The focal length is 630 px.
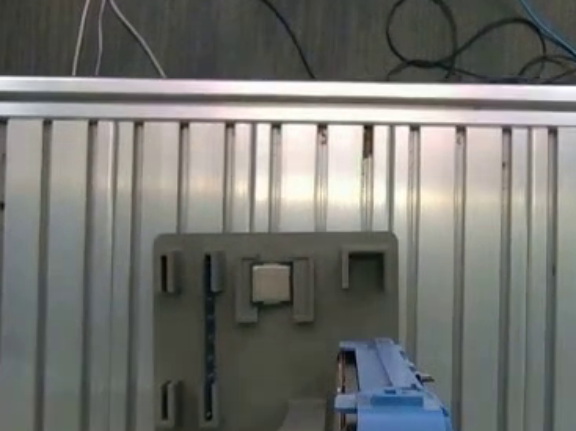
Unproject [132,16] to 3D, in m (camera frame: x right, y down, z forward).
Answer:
(-0.347, -0.448, 1.477)

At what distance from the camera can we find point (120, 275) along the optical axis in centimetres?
55.3

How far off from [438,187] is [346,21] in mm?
981

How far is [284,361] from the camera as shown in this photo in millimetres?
522

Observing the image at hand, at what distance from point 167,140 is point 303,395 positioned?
0.25 meters

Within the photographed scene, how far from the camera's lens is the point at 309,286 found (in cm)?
51.9

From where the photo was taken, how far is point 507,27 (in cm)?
138.3

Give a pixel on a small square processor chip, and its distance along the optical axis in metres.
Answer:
(270, 282), 0.521 metres

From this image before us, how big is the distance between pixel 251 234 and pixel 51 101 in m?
0.22

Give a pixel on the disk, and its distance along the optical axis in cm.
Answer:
(391,423), 12.5 cm

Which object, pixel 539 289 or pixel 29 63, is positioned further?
pixel 29 63

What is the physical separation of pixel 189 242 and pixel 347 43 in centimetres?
99.4

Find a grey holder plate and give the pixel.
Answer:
(244, 376)

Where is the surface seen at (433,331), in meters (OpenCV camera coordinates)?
(0.125, 0.100, 0.521)

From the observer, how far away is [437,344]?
51.9 centimetres

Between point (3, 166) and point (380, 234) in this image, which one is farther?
point (3, 166)

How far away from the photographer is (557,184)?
52.2cm

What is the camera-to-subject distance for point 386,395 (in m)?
0.14

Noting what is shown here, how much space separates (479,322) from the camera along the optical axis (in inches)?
20.37

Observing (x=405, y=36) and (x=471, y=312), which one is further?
(x=405, y=36)
